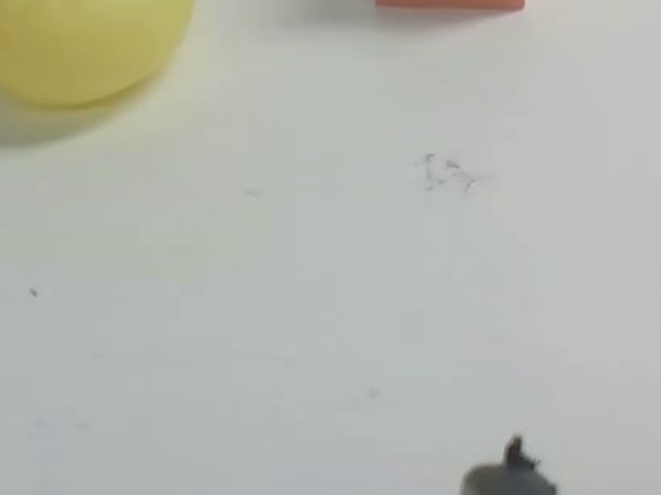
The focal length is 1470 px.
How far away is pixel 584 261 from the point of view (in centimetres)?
28.0

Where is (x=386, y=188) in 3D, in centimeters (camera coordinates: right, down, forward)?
(1.1, -1.2, 30.0)

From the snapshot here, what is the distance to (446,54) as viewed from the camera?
1.068ft

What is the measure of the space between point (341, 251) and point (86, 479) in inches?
2.68

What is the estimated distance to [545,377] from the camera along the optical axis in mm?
263

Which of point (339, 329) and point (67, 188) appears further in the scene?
point (67, 188)

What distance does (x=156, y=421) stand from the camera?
0.265 meters

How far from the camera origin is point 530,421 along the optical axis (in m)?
0.257

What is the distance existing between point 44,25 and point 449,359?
111 millimetres

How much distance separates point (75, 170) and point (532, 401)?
11.2 cm

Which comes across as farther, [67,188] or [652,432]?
[67,188]

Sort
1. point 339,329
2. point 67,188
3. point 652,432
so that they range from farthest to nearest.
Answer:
point 67,188 > point 339,329 > point 652,432

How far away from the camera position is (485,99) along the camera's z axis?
314 mm

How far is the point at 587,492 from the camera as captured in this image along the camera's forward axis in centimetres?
24.7

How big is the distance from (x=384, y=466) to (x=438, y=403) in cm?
1.6

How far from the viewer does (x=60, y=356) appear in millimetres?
278

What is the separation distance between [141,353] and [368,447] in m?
0.048

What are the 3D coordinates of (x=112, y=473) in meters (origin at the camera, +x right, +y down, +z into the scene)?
(-0.038, 0.040, 0.258)

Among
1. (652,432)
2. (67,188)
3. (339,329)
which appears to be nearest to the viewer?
(652,432)

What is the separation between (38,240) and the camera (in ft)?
0.988

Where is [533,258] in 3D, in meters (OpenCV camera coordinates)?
(0.037, 0.002, 0.282)
